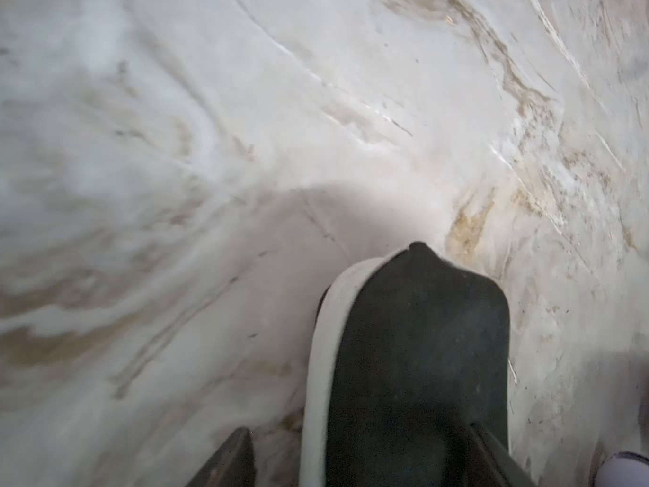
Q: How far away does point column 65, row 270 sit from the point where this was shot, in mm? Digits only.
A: 85
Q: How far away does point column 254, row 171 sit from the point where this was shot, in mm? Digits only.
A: 110
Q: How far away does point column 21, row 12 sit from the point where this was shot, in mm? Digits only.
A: 90
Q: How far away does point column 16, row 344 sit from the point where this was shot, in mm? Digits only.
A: 79
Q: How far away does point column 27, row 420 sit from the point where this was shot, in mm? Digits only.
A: 78
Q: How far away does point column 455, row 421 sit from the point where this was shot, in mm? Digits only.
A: 92
